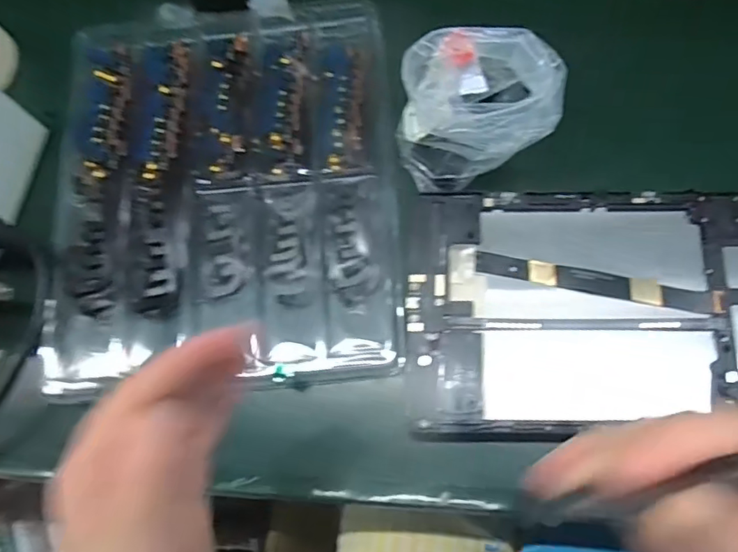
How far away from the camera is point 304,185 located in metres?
0.378

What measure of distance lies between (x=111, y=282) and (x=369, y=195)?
17.6 cm

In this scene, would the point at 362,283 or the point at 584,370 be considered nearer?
the point at 584,370

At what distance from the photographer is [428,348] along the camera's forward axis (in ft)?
1.017

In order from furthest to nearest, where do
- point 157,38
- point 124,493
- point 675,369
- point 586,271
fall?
point 157,38 > point 586,271 > point 675,369 > point 124,493

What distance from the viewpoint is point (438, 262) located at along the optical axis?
0.326 metres

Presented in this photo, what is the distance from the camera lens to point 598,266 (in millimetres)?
312

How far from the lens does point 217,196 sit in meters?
0.378

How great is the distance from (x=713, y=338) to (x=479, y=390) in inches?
5.57

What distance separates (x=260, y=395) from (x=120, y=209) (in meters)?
0.156

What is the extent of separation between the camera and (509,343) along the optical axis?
0.307 meters

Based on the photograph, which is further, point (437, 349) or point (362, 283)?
point (362, 283)

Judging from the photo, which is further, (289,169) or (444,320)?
(289,169)

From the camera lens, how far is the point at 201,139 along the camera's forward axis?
1.317 ft

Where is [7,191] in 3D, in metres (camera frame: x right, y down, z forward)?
(-0.245, -0.056, 0.406)

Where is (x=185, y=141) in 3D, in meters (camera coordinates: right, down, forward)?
(-0.126, -0.093, 0.400)

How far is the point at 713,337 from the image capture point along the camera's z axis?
28.6cm

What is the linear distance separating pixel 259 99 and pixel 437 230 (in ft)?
0.554

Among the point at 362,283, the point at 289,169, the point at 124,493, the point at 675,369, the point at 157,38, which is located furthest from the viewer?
the point at 157,38

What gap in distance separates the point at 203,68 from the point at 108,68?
0.229 ft

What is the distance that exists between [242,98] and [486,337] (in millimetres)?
249

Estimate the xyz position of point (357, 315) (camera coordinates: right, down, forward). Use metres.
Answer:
(-0.006, 0.026, 0.340)

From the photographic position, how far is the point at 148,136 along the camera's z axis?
0.400 meters
